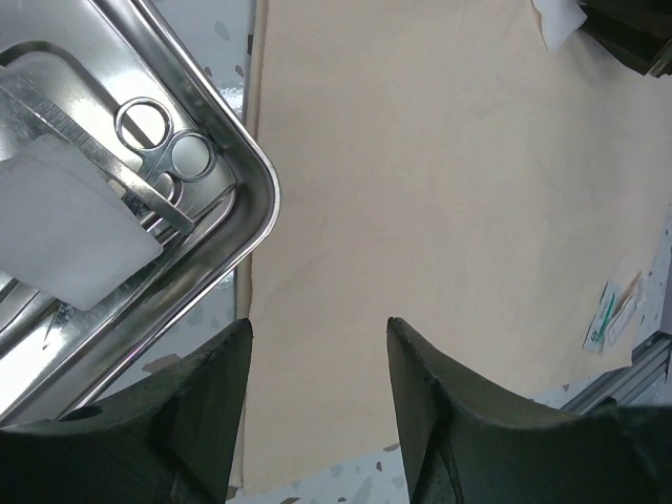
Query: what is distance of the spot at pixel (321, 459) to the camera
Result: 321 mm
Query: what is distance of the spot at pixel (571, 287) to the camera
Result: 481 mm
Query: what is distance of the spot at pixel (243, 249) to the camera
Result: 206 mm
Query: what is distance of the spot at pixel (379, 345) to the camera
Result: 329 mm
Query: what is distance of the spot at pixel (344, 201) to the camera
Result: 280 mm
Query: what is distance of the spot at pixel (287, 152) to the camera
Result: 248 mm
